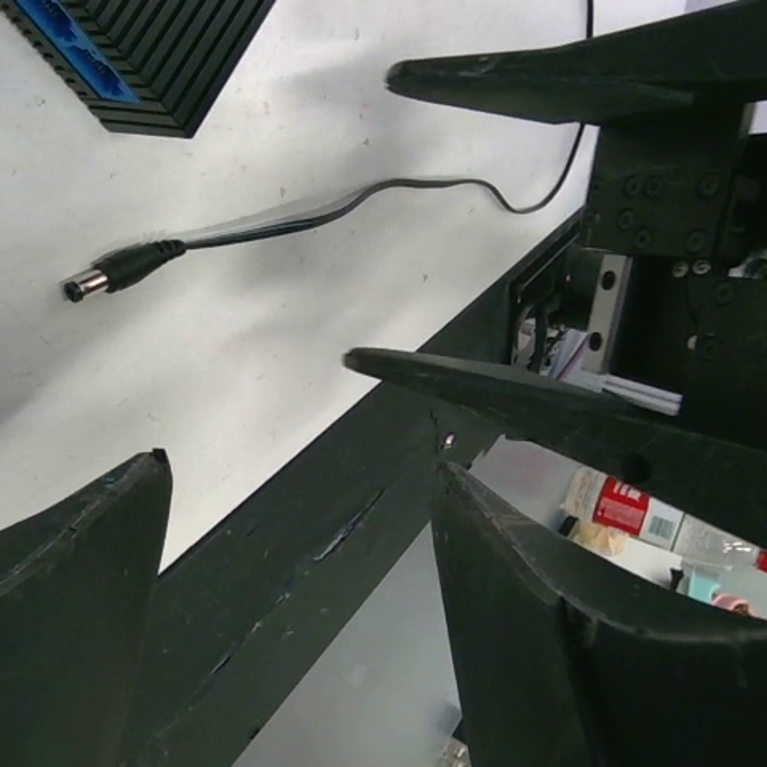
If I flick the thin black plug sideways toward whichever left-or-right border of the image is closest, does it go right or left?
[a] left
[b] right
a
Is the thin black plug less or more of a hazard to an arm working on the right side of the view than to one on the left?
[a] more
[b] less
b
